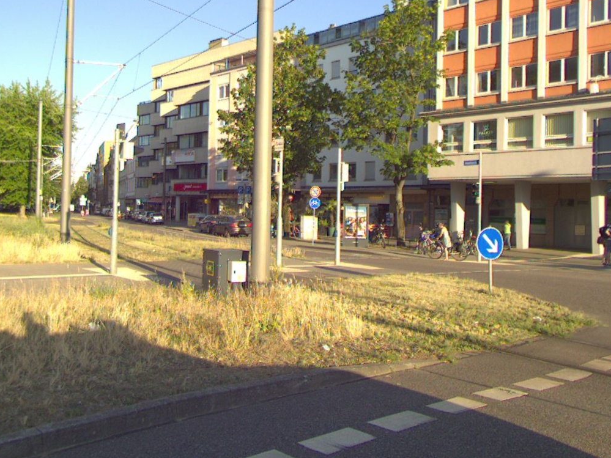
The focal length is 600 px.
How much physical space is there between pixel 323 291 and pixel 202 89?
68.7 metres

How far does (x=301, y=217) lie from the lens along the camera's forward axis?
43.4 meters

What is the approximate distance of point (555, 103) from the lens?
3496cm

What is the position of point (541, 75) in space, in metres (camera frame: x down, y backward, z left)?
(-8.39, -36.05, -13.10)

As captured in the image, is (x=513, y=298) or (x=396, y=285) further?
(x=396, y=285)

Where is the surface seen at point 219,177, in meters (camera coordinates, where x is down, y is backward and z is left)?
(-5.38, -64.76, 9.39)

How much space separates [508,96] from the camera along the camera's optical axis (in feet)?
119

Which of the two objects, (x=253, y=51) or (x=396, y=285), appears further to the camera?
(x=396, y=285)

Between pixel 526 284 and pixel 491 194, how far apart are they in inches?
1420

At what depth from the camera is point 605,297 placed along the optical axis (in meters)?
11.0

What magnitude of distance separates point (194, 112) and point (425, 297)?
69755 millimetres

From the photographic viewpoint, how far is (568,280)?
13757mm

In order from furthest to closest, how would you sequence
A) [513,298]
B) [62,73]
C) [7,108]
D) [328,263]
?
[7,108]
[62,73]
[328,263]
[513,298]

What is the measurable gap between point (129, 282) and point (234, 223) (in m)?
34.8

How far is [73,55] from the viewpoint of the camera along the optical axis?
72.8 feet

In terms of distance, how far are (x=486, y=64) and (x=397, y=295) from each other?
33196 mm

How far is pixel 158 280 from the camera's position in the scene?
30.9ft

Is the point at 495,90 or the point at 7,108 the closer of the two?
the point at 495,90

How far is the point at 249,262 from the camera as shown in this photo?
30.0 ft

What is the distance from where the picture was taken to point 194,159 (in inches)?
3042

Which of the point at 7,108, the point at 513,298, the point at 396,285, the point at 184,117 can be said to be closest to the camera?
the point at 513,298

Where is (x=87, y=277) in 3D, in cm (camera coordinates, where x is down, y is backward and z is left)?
(76, -941, 354)

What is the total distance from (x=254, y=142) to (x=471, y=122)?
32.0 meters
